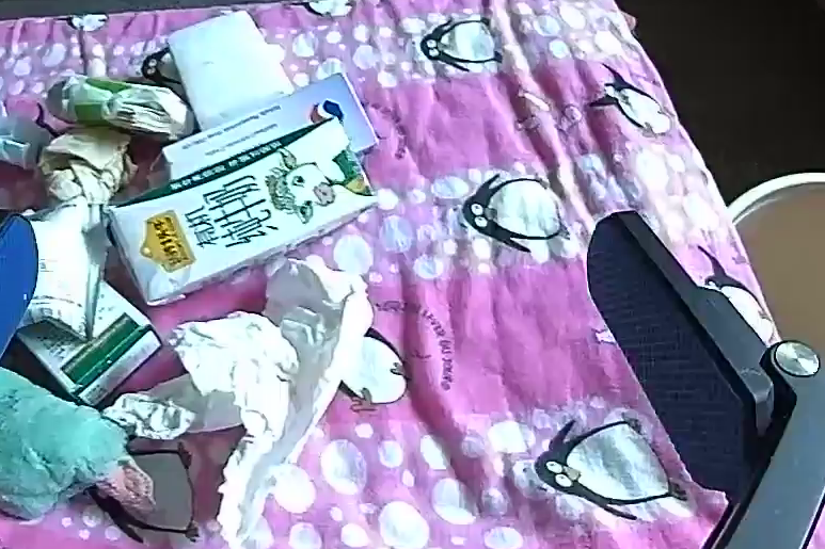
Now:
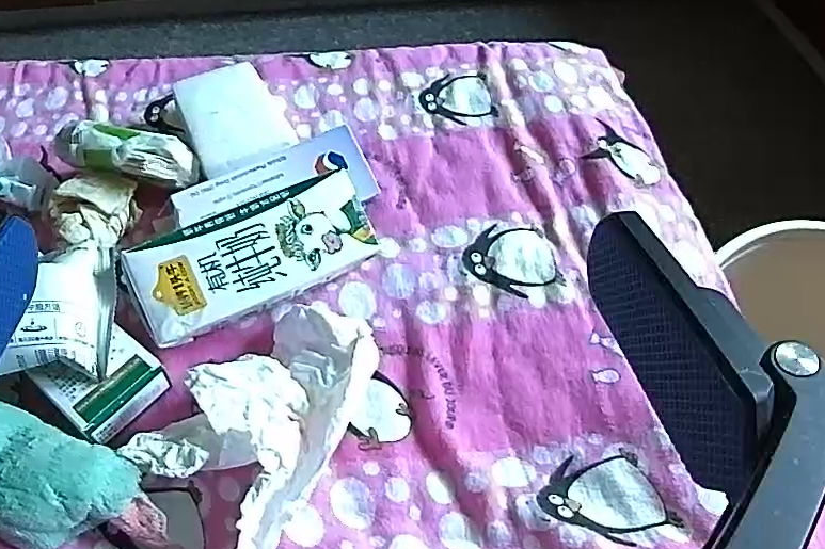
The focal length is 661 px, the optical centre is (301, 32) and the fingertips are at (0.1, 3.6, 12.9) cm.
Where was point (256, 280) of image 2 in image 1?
[246, 235]
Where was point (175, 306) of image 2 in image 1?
[163, 262]
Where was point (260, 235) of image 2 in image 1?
[250, 187]
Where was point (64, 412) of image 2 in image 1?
[52, 372]
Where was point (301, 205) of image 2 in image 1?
[292, 156]
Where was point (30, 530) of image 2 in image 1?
[16, 494]
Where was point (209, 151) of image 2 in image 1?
[202, 103]
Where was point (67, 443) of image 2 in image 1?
[52, 405]
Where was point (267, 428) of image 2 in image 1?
[253, 389]
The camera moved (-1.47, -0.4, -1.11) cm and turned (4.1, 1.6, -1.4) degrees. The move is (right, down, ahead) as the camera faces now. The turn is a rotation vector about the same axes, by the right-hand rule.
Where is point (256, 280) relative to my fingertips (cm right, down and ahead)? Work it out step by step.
In image 1: (246, 235)
Lens distortion: small
With the camera's turn undone = (246, 235) rotated by (-4.1, -1.6, 1.4) degrees = (220, 287)
Parallax in x = 220 − 256 = -36 px
Pixels from centre = 220 − 301 = -81 px
Depth = (focal length × move right − pixels from centre × move ahead) ÷ parallax = (661 × (-1.47) − (-81) × (-1.11)) ÷ (-36) = (-971.67 − 89.91) ÷ (-36) = -1061.58 ÷ (-36) = 29.5 cm
Right of the camera ≈ -2.1 cm
Down from the camera ≈ 11.7 cm
Offset = (right, down, depth) − fingertips = (-2.1, 11.7, 29.5) − (0.1, 3.6, 12.9) = (-2.2, 8.1, 16.6) cm
Would the fingertips close on that exact spot? no
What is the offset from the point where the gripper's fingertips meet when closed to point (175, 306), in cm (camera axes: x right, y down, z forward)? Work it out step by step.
In image 1: (163, 262)
Lens distortion: noticeable, but triangulation still works here
With the camera's turn undone = (163, 262) rotated by (-4.1, -1.6, 1.4) degrees = (133, 314)
Parallax in x = 133 − 175 = -42 px
Pixels from centre = 133 − 301 = -168 px
Depth = (focal length × move right − pixels from centre × move ahead) ÷ parallax = (661 × (-1.47) − (-168) × (-1.11)) ÷ (-42) = (-971.67 − 186.48) ÷ (-42) = -1158.15 ÷ (-42) = 27.6 cm
Right of the camera ≈ -5.7 cm
Down from the camera ≈ 12.4 cm
Offset = (right, down, depth) − fingertips = (-5.7, 12.4, 27.6) − (0.1, 3.6, 12.9) = (-5.8, 8.8, 14.7) cm
Would the fingertips close on that exact spot? no
